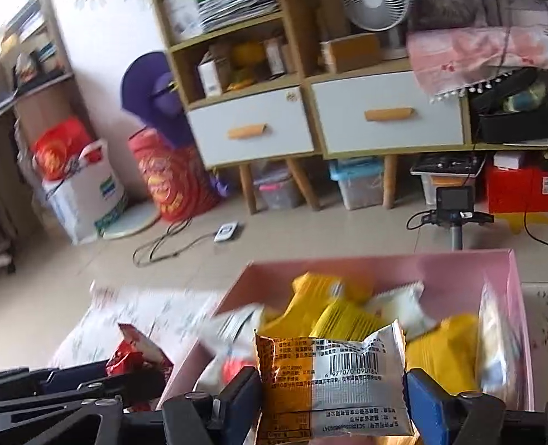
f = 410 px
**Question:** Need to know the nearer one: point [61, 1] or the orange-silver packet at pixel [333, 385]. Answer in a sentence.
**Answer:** That's the orange-silver packet at pixel [333, 385].

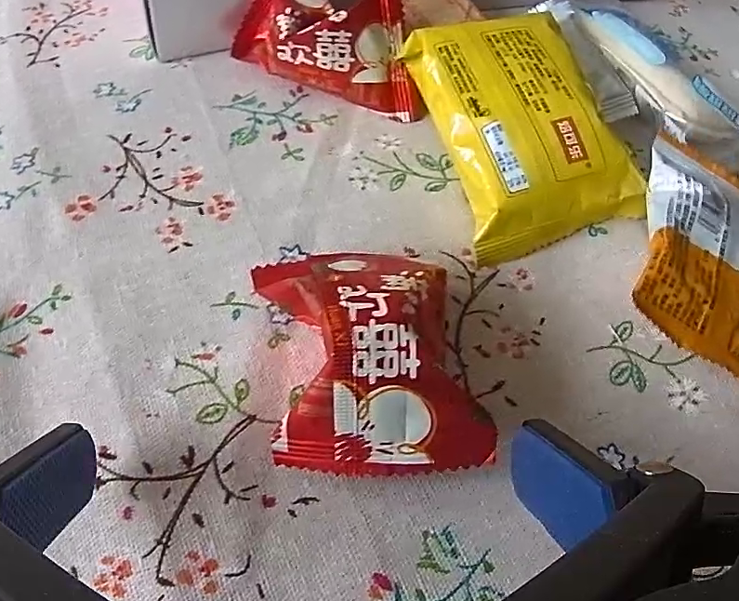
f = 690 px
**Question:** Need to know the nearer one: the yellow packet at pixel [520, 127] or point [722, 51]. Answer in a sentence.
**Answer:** That's the yellow packet at pixel [520, 127].

